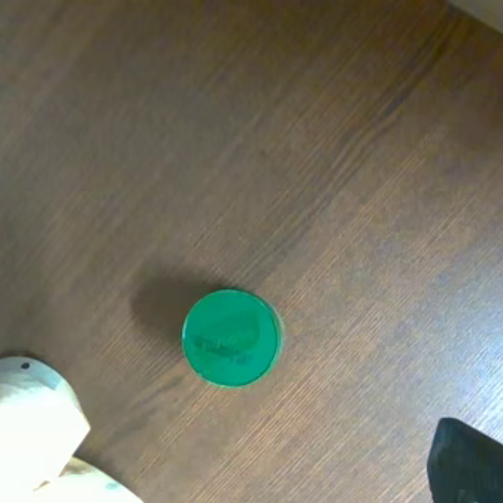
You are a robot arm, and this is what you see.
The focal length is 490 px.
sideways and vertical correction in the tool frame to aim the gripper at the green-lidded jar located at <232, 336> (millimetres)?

Move the gripper 31 millimetres right and 108 millimetres down.

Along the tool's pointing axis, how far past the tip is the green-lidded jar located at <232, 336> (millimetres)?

207 millimetres or so.

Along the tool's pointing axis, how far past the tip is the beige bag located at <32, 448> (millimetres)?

219 millimetres or so.

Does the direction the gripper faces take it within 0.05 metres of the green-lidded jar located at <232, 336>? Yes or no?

no

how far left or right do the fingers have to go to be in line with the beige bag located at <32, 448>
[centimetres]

Best guess: 12.3 centimetres left.

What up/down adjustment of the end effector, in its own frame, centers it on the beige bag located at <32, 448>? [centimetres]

The gripper's vertical error to the beige bag located at <32, 448>, expressed in its own frame, is 22.2 centimetres down.

